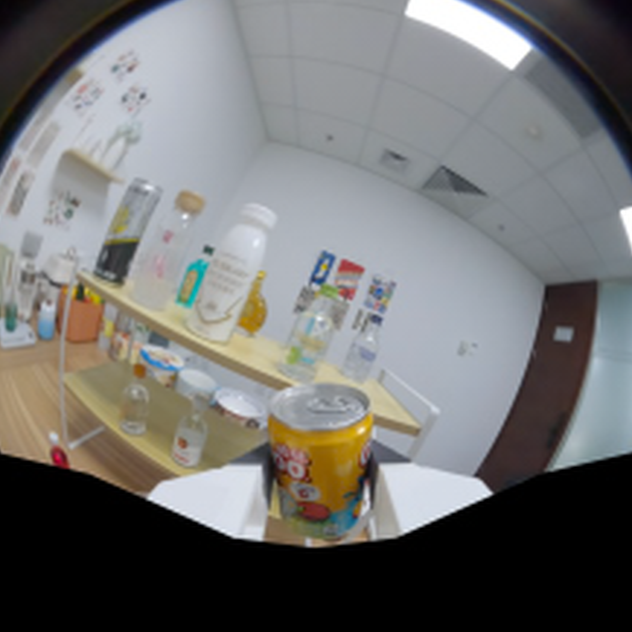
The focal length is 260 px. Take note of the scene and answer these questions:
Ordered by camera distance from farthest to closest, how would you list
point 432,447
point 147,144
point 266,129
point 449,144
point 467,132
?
point 432,447 → point 266,129 → point 449,144 → point 467,132 → point 147,144

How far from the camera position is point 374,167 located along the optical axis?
197.5cm

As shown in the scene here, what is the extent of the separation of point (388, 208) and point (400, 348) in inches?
48.59

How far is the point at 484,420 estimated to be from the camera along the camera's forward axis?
2084mm

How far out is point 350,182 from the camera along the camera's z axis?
2.059m

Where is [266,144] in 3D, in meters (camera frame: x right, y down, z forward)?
(-0.483, -1.692, 2.047)

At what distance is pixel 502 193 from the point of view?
1403 mm

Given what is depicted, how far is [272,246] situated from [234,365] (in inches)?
76.83

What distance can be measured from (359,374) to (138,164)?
135.1 centimetres

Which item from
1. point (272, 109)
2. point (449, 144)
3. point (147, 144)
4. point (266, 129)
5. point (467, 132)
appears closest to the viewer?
point (147, 144)

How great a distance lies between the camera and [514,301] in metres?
2.085

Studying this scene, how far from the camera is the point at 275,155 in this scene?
2051mm

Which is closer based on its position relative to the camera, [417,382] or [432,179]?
[432,179]

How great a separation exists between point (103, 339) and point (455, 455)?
2.978 meters

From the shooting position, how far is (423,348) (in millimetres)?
2065

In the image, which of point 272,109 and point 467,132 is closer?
point 467,132

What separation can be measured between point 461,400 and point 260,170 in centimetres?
289.7

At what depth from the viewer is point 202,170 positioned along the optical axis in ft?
4.614

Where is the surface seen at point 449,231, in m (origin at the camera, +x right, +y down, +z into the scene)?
(1.263, -0.801, 2.072)

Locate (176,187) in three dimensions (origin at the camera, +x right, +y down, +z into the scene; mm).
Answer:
(-861, -797, 1250)

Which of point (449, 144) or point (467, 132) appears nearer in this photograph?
point (467, 132)

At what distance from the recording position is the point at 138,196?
0.232 metres

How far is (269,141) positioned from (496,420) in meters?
3.785
